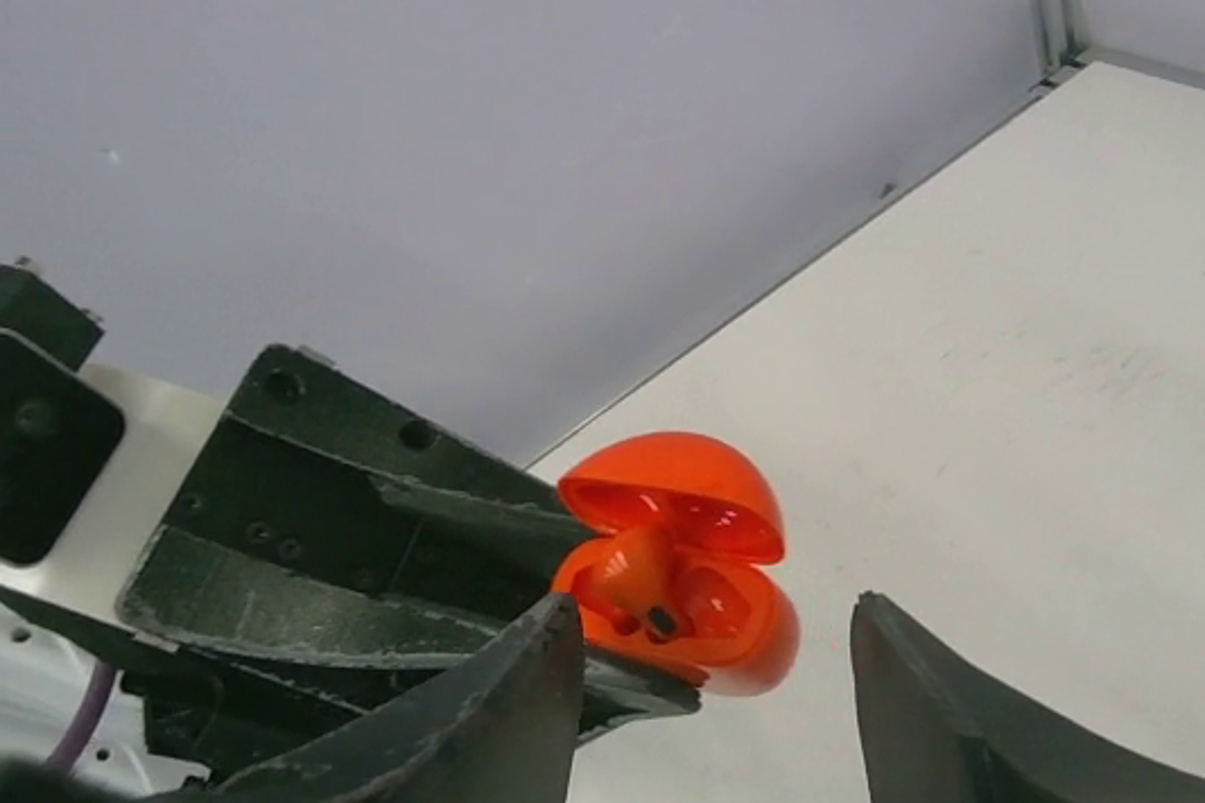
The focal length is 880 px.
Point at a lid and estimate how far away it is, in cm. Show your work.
Location: (681, 480)
Edge pixels: (669, 527), (689, 432)
Span in the image = sqrt((689 - 669)^2 + (527 - 432)^2) = 97 px
Physical span ≈ 1.8 cm
Distance from the camera = focal length * physical span / span in the image = 880 * 1.8 / 97 = 16.3 cm
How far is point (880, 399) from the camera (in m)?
0.579
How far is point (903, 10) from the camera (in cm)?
69.5
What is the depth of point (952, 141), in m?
0.792
